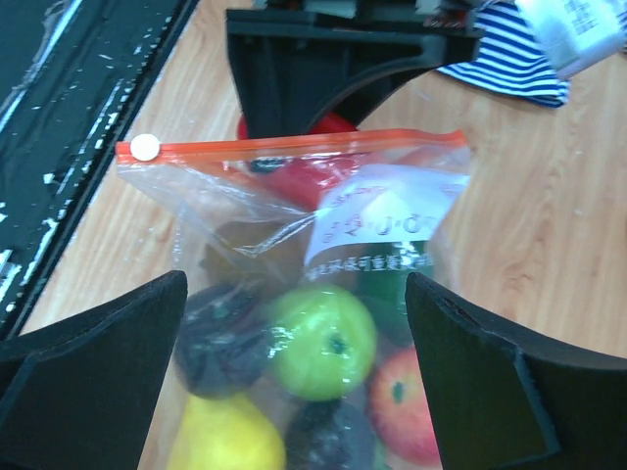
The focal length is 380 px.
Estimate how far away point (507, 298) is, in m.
0.348
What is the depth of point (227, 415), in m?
0.226
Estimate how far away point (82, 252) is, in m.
0.272
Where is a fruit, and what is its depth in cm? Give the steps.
Location: (323, 328)
Endpoints: (274, 344), (375, 339)
Span in the image = sqrt((375 - 274)^2 + (344 - 339)^2) = 101 px
True span ≈ 6.4 cm
Distance = focal length * true span / span in the image = 380 * 6.4 / 101 = 24.1 cm
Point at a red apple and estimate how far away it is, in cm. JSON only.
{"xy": [399, 410], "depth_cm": 24.5}
